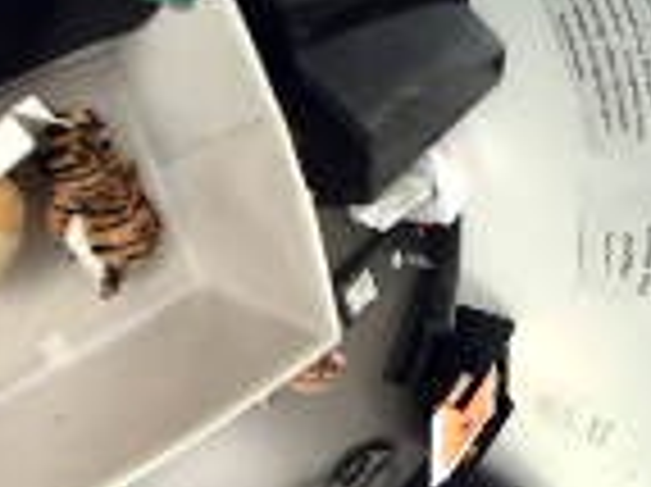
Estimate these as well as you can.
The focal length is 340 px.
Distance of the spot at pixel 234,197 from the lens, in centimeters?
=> 23.0
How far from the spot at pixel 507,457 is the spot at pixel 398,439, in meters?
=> 0.547
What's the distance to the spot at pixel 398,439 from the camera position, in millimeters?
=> 686
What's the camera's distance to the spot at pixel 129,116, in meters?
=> 0.270
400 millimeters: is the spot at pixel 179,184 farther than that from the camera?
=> No.
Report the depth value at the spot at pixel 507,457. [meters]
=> 0.930
